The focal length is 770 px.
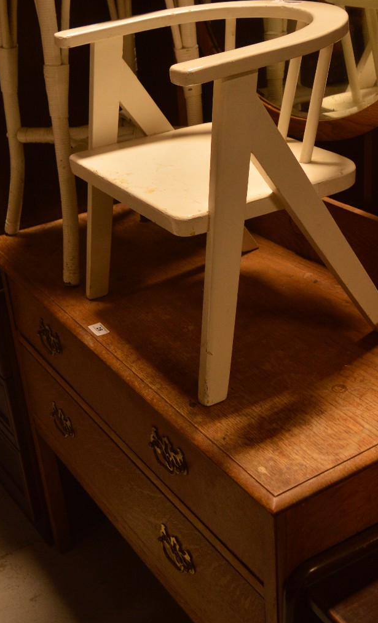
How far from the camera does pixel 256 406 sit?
3.57 feet

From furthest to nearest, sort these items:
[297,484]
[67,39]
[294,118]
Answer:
[294,118] → [67,39] → [297,484]

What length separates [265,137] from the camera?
3.25 feet

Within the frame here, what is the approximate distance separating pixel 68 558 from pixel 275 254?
960mm

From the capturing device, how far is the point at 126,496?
1.41 meters

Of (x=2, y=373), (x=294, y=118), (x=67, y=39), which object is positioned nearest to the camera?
(x=67, y=39)

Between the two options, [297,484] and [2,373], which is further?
[2,373]

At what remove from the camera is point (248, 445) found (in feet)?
3.32

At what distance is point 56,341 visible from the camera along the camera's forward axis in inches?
58.4

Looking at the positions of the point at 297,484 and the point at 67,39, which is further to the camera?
the point at 67,39

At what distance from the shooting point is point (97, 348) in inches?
49.6

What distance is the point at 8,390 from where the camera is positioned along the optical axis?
1837mm

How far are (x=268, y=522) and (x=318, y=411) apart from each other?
0.60ft

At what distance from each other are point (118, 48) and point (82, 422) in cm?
70

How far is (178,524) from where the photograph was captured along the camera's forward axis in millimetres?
1247

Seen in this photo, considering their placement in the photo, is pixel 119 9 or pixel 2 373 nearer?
pixel 119 9

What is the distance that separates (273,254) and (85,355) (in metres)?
0.42

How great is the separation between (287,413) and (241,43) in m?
0.83

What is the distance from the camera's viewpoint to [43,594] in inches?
72.5

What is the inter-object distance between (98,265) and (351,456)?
614 mm

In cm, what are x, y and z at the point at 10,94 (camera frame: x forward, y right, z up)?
(146, -34, 41)

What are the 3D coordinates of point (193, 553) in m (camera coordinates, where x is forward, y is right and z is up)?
(1.23, 0.01, -0.38)

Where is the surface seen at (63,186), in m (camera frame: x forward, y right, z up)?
(1.41, -0.23, 0.23)
